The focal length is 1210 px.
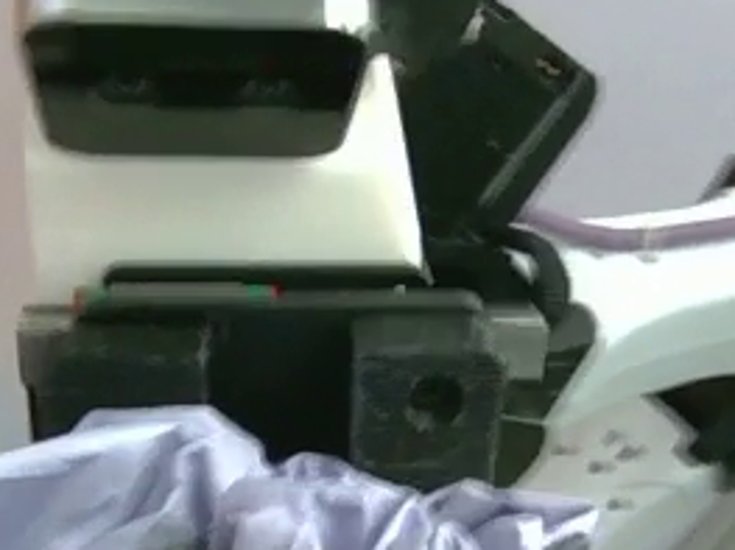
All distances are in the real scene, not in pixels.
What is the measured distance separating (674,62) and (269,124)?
620 millimetres

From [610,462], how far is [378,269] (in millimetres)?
361

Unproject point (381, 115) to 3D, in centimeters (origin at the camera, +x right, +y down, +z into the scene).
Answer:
(0.2, -2.3, 18.3)

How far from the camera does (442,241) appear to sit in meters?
0.258

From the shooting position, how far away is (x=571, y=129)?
10.28 inches

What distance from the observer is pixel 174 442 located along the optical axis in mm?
145

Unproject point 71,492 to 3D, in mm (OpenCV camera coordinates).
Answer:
(-33, 25, 135)

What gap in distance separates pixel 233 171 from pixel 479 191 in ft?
0.276

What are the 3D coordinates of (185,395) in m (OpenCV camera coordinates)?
(-0.024, 0.016, 0.160)

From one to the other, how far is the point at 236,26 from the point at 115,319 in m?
0.047

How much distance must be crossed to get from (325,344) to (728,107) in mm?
630

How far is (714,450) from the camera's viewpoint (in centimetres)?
50.9

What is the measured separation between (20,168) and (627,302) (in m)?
0.483

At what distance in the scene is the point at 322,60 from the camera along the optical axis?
0.496 feet

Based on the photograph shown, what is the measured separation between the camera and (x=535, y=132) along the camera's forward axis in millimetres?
250

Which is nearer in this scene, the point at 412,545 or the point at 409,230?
the point at 412,545

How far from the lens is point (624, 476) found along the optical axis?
1.701ft

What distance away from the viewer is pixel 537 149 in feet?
0.834

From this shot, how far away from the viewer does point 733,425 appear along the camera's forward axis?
50.3cm
